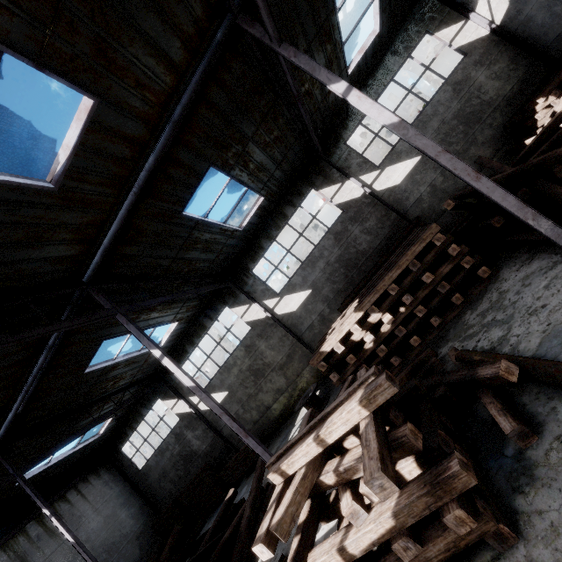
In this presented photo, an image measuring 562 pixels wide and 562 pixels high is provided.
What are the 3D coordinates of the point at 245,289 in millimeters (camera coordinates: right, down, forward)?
(-1990, 467, 15727)

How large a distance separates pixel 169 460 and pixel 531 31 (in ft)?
92.7

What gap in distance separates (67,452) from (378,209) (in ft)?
70.7

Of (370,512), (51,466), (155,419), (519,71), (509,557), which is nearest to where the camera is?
(509,557)

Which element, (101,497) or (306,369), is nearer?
(306,369)

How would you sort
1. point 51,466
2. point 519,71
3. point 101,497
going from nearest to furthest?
point 519,71 < point 51,466 < point 101,497

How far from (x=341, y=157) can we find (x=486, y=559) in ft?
45.8

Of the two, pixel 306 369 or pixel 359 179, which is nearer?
pixel 359 179

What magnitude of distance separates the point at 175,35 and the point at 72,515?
23697mm

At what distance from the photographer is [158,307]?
1274 cm

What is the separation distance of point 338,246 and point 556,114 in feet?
27.7

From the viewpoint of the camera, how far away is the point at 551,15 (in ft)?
32.3

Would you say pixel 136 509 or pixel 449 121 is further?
pixel 136 509

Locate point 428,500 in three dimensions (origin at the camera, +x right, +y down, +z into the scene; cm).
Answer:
(160, 237, 304)

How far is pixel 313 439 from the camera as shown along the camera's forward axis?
160 inches

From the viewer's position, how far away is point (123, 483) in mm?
19188

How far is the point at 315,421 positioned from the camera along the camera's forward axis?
14.4 feet

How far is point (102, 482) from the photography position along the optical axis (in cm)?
1850

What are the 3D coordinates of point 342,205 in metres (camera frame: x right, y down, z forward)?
(3.06, -3.75, 13.88)

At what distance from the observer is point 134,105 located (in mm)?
5938

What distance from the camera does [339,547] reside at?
3545 millimetres

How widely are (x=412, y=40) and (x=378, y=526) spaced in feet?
55.3

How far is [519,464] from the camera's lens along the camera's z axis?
11.0ft
